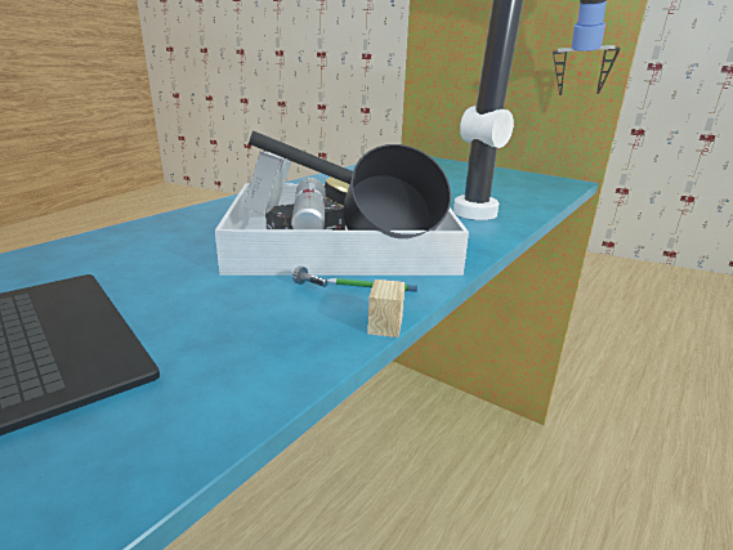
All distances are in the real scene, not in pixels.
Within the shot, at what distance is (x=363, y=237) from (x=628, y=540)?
1292 mm

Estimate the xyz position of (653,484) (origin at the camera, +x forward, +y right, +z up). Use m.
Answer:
(1.585, 0.948, -0.693)

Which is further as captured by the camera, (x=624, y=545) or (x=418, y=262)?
(x=624, y=545)

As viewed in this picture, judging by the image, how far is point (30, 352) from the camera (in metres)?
0.55

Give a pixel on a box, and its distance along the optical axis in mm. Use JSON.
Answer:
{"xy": [267, 183], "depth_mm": 776}

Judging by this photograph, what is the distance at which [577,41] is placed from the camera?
1.17 meters

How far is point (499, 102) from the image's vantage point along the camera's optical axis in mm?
998

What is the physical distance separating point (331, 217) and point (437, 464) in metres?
1.11

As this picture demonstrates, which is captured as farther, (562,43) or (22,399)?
(562,43)

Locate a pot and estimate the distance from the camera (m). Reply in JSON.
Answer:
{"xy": [380, 187], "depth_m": 0.893}

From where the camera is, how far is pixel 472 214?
1074 millimetres

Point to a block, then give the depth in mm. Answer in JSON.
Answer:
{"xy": [385, 308], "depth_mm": 609}

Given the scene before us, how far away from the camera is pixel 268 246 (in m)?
0.77

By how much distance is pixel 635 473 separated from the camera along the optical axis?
1.63 m

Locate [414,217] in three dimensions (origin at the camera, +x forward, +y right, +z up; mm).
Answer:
(886, 87, 106)

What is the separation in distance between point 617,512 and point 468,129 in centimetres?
126.7

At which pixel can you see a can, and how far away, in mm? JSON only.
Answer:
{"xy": [309, 205], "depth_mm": 785}

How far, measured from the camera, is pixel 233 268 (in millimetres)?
778

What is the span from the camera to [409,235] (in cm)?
76.6

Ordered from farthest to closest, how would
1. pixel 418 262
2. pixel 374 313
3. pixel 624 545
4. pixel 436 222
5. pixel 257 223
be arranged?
pixel 624 545 → pixel 257 223 → pixel 436 222 → pixel 418 262 → pixel 374 313

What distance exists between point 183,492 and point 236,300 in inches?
13.42
